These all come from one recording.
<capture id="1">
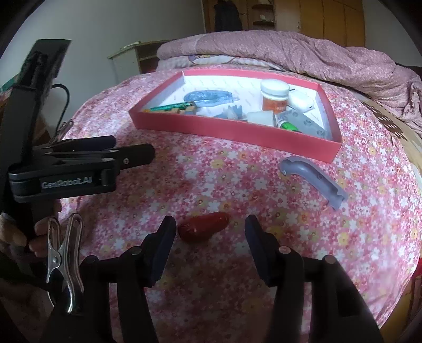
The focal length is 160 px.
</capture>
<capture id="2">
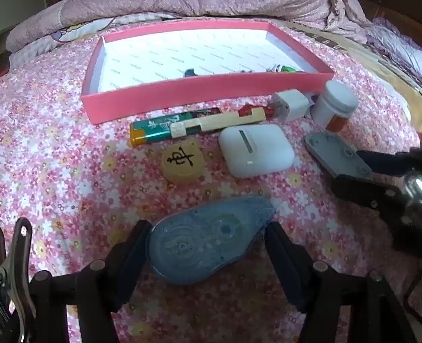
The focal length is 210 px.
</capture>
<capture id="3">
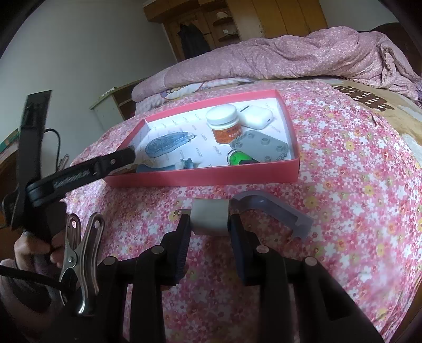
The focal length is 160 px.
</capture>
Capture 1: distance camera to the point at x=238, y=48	59.2 cm
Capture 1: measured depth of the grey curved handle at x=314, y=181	13.9 cm
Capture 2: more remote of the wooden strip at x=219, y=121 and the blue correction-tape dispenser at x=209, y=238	the wooden strip
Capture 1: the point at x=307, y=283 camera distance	9.0 cm
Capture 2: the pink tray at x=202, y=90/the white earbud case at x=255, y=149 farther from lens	the pink tray
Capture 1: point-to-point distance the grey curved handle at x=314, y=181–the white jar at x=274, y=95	12.1 cm
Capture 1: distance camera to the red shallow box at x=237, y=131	16.9 cm
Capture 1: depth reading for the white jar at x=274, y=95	18.2 cm
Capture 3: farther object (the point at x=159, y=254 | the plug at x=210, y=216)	the plug at x=210, y=216
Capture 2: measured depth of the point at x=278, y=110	18.3 cm
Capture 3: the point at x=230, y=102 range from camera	27.0 cm
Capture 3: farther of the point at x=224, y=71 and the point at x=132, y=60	the point at x=132, y=60
